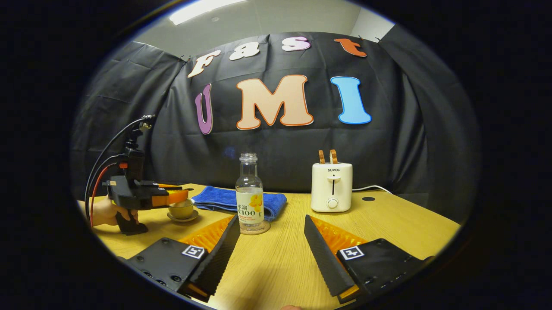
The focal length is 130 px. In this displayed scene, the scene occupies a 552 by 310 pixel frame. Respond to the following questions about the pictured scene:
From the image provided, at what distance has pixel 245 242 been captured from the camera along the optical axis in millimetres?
221

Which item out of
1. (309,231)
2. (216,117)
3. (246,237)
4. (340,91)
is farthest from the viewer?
(216,117)

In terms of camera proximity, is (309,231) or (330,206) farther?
(330,206)

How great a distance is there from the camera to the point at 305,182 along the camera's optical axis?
60.2 cm

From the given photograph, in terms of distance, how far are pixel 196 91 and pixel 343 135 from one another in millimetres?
913

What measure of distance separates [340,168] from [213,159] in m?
0.639

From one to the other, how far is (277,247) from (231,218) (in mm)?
154

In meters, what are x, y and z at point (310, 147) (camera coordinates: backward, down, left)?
(-0.565, -0.092, -0.151)

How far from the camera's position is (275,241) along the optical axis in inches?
9.05

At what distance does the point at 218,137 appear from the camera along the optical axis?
2.115ft

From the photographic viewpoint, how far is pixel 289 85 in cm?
51.8

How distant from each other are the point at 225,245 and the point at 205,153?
2.370ft

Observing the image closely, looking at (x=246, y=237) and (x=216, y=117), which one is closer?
(x=246, y=237)

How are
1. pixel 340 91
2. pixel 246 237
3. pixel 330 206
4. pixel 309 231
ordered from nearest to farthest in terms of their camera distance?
pixel 309 231 → pixel 246 237 → pixel 330 206 → pixel 340 91

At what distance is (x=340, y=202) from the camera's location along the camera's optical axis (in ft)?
1.125

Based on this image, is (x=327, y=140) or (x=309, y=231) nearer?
(x=309, y=231)

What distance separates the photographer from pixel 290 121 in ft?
1.836

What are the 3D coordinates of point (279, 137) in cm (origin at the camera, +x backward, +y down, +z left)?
(-58.5, -14.6, -1.3)

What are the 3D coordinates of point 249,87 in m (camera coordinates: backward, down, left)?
(-0.553, -0.464, 0.141)

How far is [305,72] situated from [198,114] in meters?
0.676

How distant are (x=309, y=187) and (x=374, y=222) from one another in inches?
15.10

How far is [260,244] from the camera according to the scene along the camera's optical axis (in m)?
0.217

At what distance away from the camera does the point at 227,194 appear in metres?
0.494
